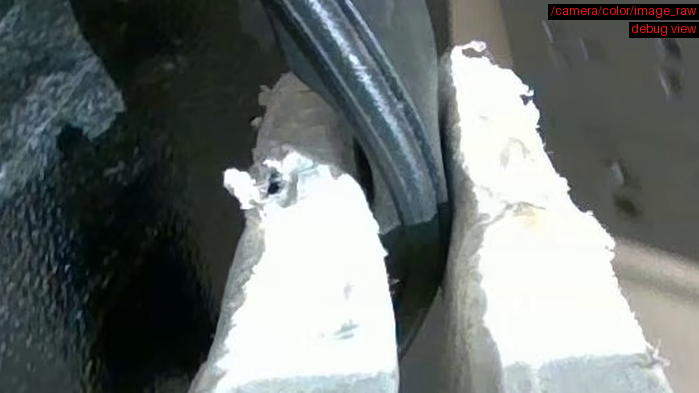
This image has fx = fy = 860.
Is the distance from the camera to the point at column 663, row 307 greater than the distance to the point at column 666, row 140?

Yes

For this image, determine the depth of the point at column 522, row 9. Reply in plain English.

The point at column 522, row 9 sits 334 mm from the camera.

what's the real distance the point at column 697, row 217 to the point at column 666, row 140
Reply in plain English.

The distance separating the point at column 697, row 217 and the point at column 666, row 140 is roughly 49 mm.

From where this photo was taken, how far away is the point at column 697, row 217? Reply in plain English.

The point at column 697, row 217 lies at roughly 383 mm from the camera.

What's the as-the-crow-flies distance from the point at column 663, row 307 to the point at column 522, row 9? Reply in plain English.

A string stretched from the point at column 663, row 307 to the point at column 522, row 9 would measure 186 mm.

